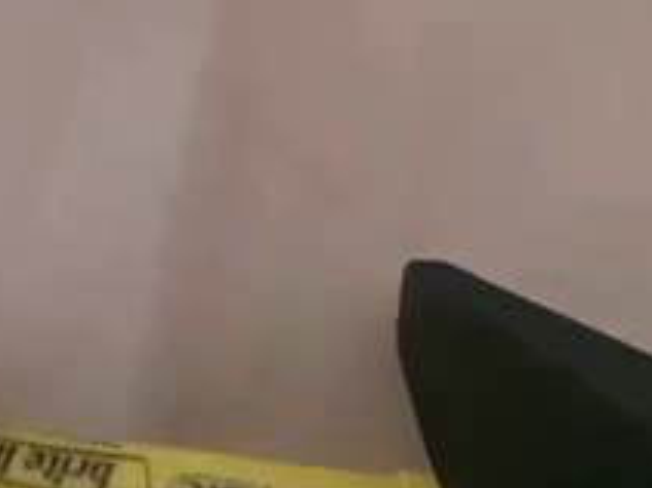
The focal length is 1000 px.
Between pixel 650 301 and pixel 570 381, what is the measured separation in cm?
3.2

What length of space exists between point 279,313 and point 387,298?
0.45 inches

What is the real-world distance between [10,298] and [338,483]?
0.038 metres

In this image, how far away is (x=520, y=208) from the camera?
11.4cm

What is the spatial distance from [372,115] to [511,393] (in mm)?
37

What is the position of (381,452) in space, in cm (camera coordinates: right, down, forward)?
(0.5, 2.1, 10.6)

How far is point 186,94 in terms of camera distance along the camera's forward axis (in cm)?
11.2

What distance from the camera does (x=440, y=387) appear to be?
0.338ft

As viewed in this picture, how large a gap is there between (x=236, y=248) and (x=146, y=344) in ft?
0.046

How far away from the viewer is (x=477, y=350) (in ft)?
0.315

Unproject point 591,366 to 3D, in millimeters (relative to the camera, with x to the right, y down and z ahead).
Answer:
(20, 9, 86)

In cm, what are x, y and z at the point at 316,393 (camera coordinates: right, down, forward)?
(-0.2, 1.5, 10.7)

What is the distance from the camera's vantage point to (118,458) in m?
0.100

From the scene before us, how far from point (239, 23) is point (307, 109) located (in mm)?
13

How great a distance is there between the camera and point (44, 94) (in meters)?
0.110

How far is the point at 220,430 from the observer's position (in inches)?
4.12

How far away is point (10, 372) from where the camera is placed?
0.103 m

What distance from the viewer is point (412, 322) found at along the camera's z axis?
0.108 meters
